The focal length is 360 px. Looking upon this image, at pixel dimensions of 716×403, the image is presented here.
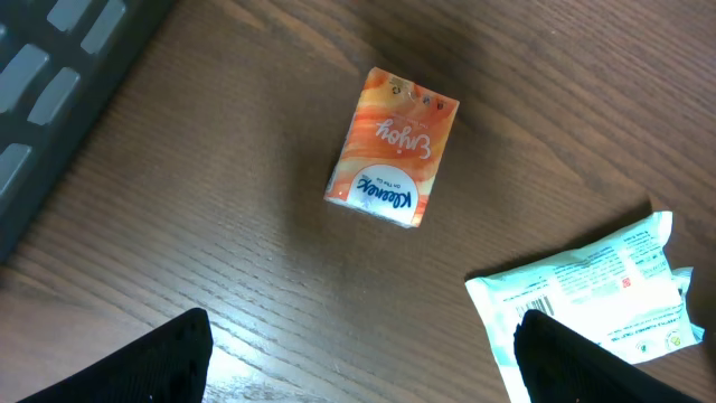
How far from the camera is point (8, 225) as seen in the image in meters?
0.170

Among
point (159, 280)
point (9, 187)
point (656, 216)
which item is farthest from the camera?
point (656, 216)

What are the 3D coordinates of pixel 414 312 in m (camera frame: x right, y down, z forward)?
(0.032, 0.066, 0.217)

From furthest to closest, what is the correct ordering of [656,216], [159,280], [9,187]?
[656,216] → [159,280] → [9,187]

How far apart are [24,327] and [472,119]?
10.91 inches

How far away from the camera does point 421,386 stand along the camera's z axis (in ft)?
0.706

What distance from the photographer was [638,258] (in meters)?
0.212

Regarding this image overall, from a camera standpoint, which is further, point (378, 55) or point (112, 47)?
point (378, 55)

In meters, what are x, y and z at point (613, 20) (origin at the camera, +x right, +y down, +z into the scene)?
(0.175, -0.125, 0.248)

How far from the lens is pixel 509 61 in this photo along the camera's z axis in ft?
0.771

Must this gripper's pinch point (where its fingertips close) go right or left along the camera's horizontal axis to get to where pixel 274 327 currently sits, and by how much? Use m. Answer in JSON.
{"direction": "left", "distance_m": 0.048}

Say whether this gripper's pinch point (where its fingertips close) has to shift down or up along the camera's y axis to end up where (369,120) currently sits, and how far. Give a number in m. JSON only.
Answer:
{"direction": "up", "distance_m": 0.077}

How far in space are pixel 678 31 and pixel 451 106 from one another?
0.642 feet

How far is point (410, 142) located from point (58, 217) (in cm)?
19.3

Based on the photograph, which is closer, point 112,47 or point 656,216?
point 112,47

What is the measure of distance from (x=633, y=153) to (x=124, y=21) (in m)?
0.307

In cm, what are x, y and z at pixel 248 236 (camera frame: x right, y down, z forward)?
(-6.3, 2.0, 20.7)

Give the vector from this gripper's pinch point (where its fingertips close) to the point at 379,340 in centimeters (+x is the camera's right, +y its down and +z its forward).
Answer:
(1.2, 4.8, 11.8)

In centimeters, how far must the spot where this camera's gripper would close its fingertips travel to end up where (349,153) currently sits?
11.3

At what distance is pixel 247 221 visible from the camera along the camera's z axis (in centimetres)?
20.7

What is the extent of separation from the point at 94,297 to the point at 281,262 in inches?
3.97

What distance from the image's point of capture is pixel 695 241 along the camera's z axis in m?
0.246

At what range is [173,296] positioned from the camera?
200mm

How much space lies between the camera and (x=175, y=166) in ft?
0.667

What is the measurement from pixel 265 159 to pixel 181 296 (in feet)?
0.292

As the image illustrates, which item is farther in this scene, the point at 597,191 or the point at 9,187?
the point at 597,191

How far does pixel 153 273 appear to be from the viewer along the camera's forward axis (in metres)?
0.199
